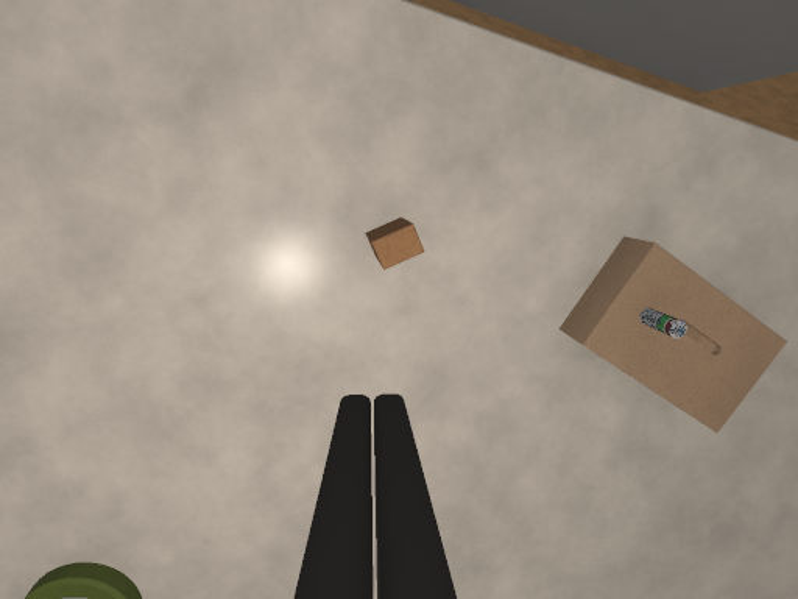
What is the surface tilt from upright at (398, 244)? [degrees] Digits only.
90
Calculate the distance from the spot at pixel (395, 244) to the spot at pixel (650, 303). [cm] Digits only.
20.0
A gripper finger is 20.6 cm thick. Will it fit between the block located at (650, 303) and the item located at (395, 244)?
Nope
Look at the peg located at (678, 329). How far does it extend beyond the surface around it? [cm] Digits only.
3.6
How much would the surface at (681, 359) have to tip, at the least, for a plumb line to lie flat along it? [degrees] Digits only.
90
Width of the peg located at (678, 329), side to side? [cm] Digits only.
1.3
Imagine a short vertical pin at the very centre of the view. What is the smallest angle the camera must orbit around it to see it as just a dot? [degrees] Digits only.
15
